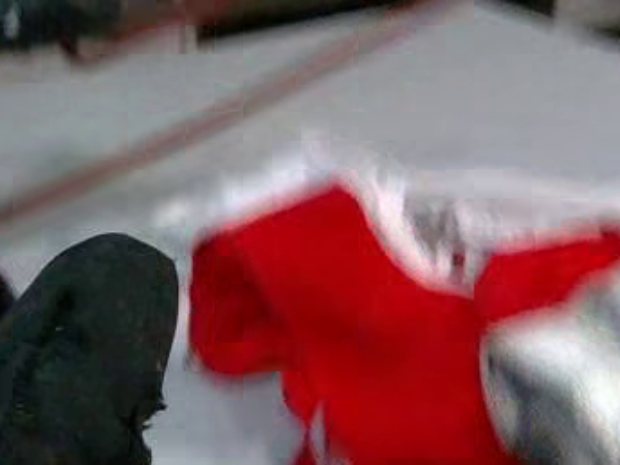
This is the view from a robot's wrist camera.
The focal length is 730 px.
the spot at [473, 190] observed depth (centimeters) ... 49
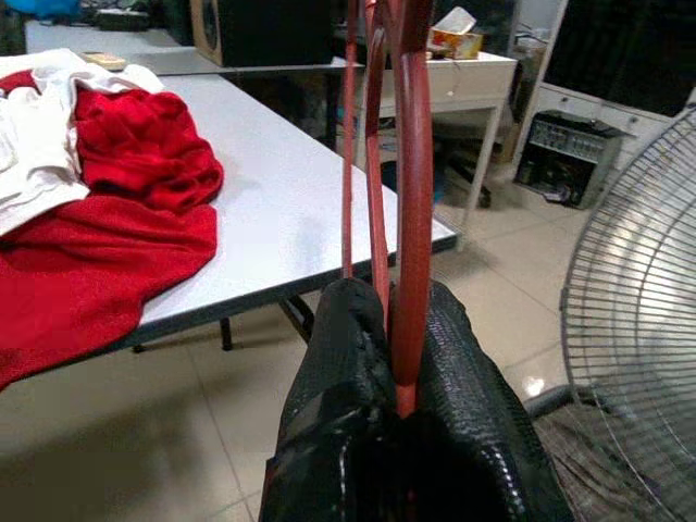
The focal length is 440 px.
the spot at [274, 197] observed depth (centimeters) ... 46
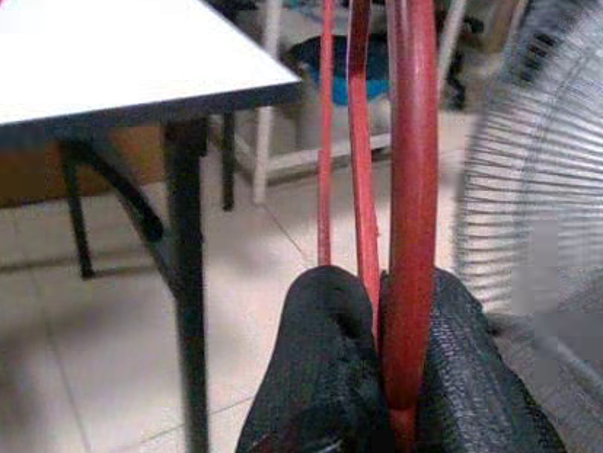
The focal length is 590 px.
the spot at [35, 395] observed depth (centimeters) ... 99
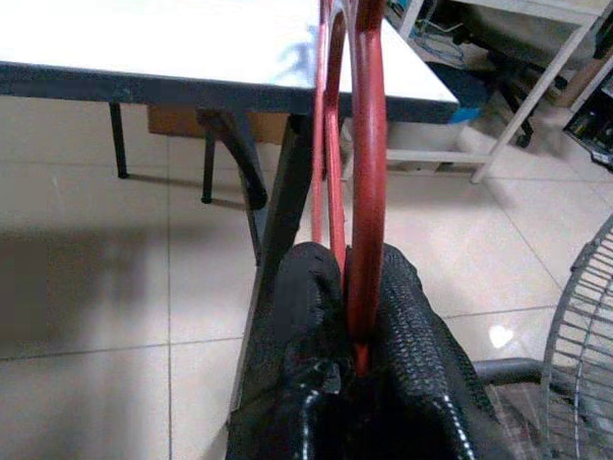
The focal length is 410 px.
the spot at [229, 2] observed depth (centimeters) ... 27
